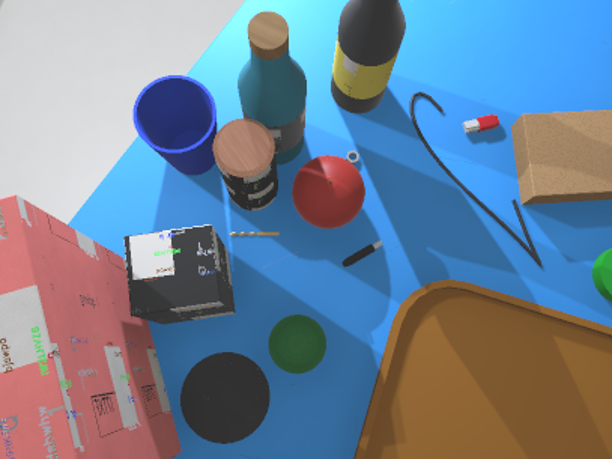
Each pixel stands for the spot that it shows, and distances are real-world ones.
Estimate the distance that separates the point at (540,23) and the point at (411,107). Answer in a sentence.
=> As the crow flies, the point at (540,23) to the point at (411,107) is 18.8 centimetres.
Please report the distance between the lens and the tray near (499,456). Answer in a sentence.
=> Relative to the camera, the tray near (499,456) sits at a depth of 62.5 centimetres.
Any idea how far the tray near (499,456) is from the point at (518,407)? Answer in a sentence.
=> distance from the tray near (499,456) to the point at (518,407) is roughly 5.2 centimetres
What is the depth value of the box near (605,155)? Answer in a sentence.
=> Relative to the camera, the box near (605,155) sits at a depth of 65.2 centimetres.
